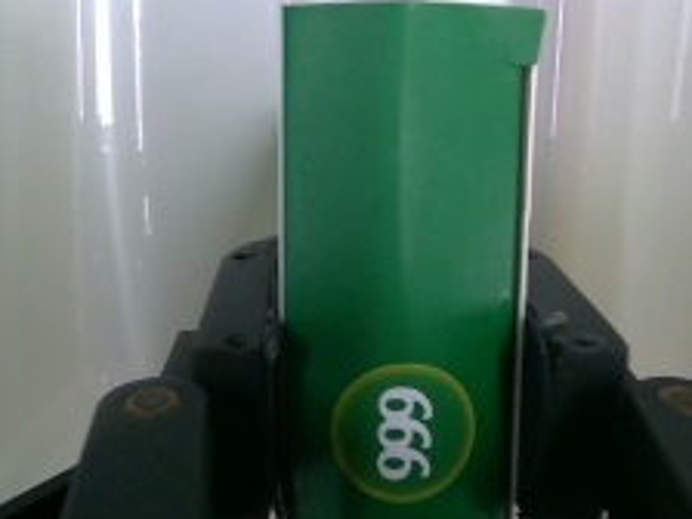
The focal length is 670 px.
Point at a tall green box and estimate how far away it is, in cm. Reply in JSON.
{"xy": [406, 69], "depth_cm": 7.4}
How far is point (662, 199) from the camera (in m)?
0.216
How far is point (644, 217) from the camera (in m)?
0.217
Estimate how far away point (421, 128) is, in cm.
7.6
